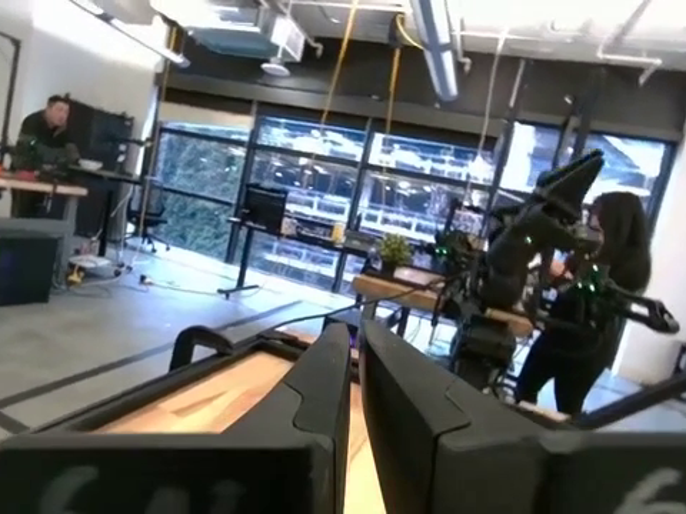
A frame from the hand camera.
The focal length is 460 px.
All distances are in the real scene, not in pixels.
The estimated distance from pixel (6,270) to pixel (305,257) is 273cm.
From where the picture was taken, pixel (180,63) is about 523cm away.
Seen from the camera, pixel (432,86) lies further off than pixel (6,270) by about 191cm.
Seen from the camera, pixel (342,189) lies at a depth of 495cm.
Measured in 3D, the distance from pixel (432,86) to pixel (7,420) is 448cm.
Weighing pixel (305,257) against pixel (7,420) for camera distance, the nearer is pixel (7,420).
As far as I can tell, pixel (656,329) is 178cm from the camera.
